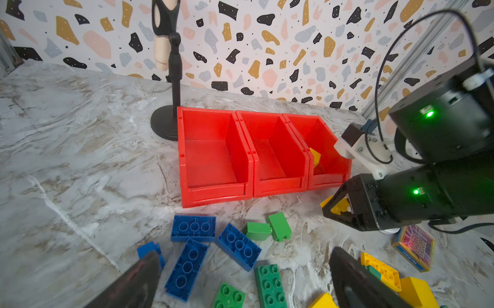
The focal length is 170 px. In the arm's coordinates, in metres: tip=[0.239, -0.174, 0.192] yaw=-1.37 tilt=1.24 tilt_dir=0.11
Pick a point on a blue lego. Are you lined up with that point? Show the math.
Blue lego: pixel (234, 243)
Spot straight below the gripper: (204, 306)
Offset right in the picture: about 0.033 m
Offset up in the picture: about 0.071 m
Picture right, in the arm's axes = (cos(yaw), sin(yaw)) = (cos(-1.37), sin(-1.37)) = (0.199, -0.980)
Picture up, in the arm's axes = (-sin(yaw), cos(yaw)) = (0.980, 0.199)
Move = offset right * picture right + offset up * picture up = 0.033 * (0.199, -0.980) + 0.071 * (0.980, 0.199) = (0.076, -0.018) m
Goal = tip + move = (0.239, -0.174) + (0.076, -0.018) = (0.315, -0.192) m
Length of the move = sqrt(0.076^2 + (-0.018)^2) = 0.078 m
Lined up (within 0.02 m)? 0.078 >= 0.02, so no
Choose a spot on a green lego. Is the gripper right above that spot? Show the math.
Green lego: pixel (270, 291)
Spot straight below the gripper: (204, 306)
Offset right in the picture: about 0.085 m
Offset up in the picture: about 0.014 m
Picture right, in the arm's axes = (cos(yaw), sin(yaw)) = (cos(-1.37), sin(-1.37)) = (0.199, -0.980)
Picture up, in the arm's axes = (-sin(yaw), cos(yaw)) = (0.980, 0.199)
Move = offset right * picture right + offset up * picture up = 0.085 * (0.199, -0.980) + 0.014 * (0.980, 0.199) = (0.031, -0.081) m
Goal = tip + move = (0.239, -0.174) + (0.031, -0.081) = (0.270, -0.255) m
Length of the move = sqrt(0.031^2 + (-0.081)^2) = 0.087 m
Lined up (within 0.02 m)? 0.087 >= 0.02, so no
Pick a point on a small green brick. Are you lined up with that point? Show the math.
Small green brick: pixel (258, 231)
Spot straight below the gripper: (204, 306)
Offset right in the picture: about 0.067 m
Offset up in the picture: about 0.085 m
Picture right, in the arm's axes = (cos(yaw), sin(yaw)) = (cos(-1.37), sin(-1.37)) = (0.199, -0.980)
Picture up, in the arm's axes = (-sin(yaw), cos(yaw)) = (0.980, 0.199)
Move = offset right * picture right + offset up * picture up = 0.067 * (0.199, -0.980) + 0.085 * (0.980, 0.199) = (0.097, -0.049) m
Goal = tip + move = (0.239, -0.174) + (0.097, -0.049) = (0.336, -0.223) m
Length of the move = sqrt(0.097^2 + (-0.049)^2) = 0.109 m
Lined up (within 0.02 m)? 0.109 >= 0.02, so no
